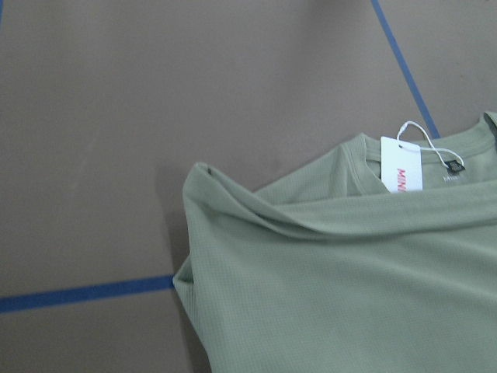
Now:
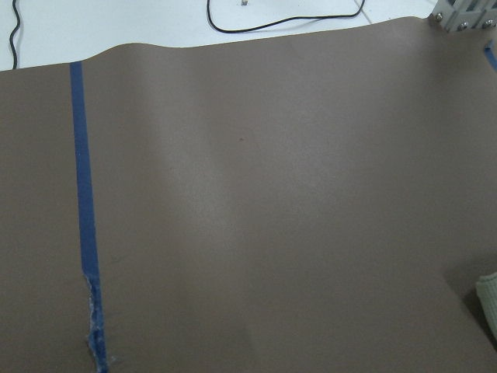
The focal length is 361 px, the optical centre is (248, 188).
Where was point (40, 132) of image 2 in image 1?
out of view
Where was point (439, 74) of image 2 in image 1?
out of view
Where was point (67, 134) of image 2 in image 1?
out of view
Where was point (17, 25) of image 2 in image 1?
out of view
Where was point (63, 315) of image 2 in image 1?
out of view
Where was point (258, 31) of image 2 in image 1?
out of view
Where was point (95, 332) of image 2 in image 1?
out of view
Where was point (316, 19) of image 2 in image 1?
out of view
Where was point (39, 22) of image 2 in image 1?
out of view
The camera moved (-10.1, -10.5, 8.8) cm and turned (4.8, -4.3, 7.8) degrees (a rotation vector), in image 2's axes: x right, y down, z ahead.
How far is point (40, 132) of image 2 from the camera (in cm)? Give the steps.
Same point in image 1: out of view, so can't triangulate
Estimated depth ≈ 27.9 cm
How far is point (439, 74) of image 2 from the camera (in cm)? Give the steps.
Same point in image 1: out of view, so can't triangulate
Estimated depth ≈ 35.1 cm
